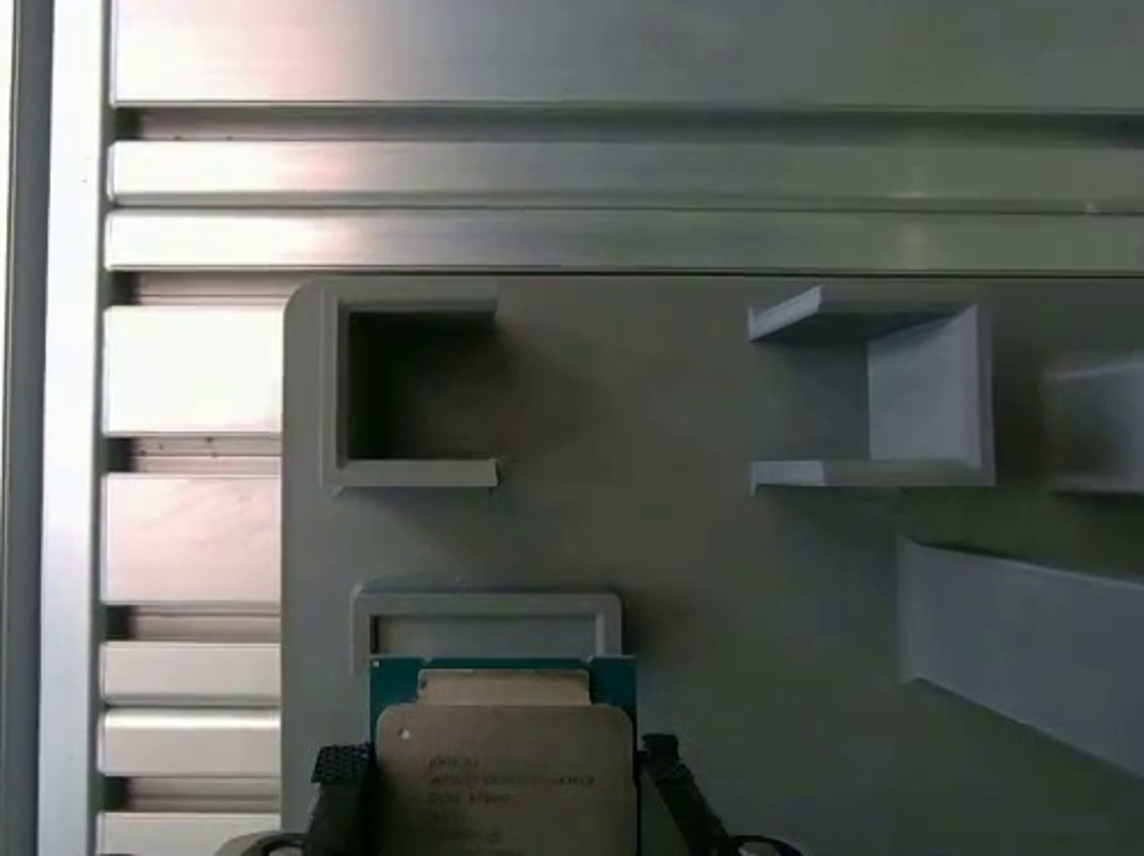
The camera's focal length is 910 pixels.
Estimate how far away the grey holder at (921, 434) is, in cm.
17.1
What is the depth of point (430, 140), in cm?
22.0
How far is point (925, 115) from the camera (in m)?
0.218
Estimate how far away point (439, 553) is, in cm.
20.7
